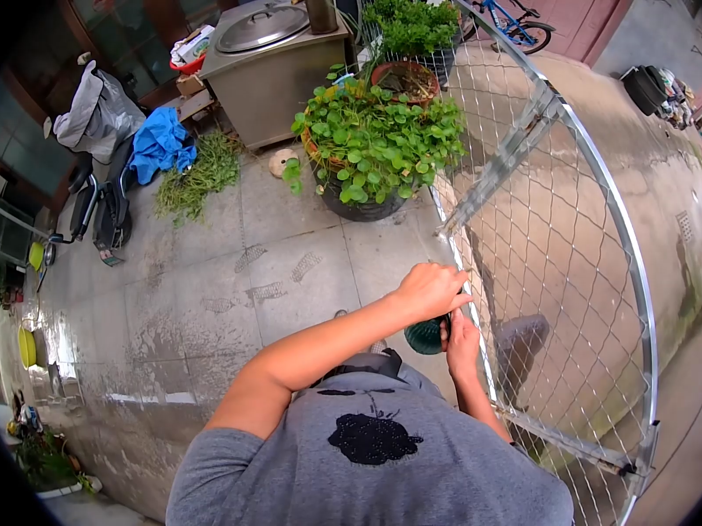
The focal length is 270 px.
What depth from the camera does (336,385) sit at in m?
0.386

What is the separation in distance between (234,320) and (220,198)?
804 mm

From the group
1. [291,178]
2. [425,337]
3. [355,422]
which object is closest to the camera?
[355,422]

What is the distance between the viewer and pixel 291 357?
33.8cm

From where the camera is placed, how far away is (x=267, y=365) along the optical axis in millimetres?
328

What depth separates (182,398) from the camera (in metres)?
1.333

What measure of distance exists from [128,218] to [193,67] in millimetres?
1244

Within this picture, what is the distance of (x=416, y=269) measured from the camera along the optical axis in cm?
39.9

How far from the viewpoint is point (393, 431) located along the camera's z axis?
0.247 m

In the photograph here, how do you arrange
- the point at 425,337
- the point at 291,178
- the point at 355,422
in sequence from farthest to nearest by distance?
the point at 291,178 > the point at 425,337 > the point at 355,422

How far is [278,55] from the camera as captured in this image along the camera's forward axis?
91.8 cm

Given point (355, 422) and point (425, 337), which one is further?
point (425, 337)

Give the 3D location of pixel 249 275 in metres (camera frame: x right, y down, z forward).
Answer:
(-0.605, 0.077, 1.530)

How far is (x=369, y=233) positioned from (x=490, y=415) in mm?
1266

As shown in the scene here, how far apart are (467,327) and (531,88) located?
0.610m

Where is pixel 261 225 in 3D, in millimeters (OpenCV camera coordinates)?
(-539, -219, 1556)

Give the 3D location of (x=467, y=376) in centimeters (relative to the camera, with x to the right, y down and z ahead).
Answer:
(19.3, 19.4, 39.5)

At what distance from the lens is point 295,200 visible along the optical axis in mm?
1596

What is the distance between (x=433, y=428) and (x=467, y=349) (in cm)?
19.7

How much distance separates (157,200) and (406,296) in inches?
85.54

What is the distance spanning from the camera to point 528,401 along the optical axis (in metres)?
0.809
